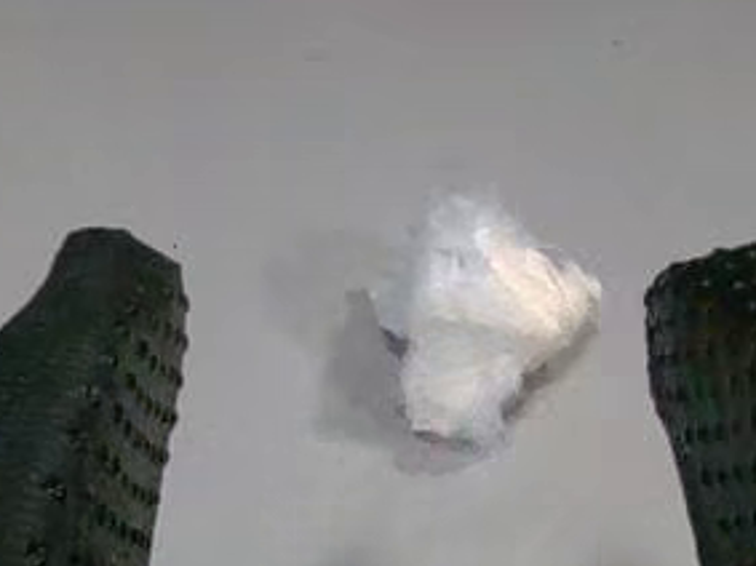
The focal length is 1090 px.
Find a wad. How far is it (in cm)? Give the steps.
Pixel: (471, 313)
Opposite edges: (403, 414), (533, 241)
Span in the image = sqrt((533 - 403)**2 + (414 - 241)**2) = 216 px
Physical span ~ 5.2 cm
Distance = focal length * physical span / span in the image = 1090 * 5.2 / 216 = 26.2 cm
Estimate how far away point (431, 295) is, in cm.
25.8
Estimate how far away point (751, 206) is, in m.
0.37
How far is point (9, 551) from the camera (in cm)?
6.1
